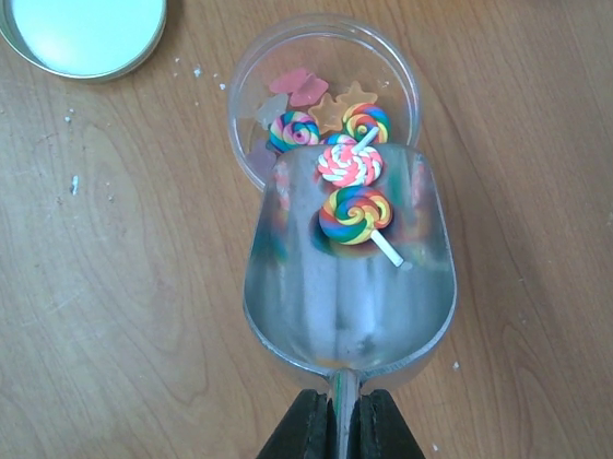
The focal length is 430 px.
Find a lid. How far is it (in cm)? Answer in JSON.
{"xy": [74, 38], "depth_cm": 22.4}
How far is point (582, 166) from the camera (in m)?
0.254
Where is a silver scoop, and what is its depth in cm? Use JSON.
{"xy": [356, 322], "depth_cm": 12.7}
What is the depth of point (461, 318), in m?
0.246
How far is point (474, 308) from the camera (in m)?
0.247
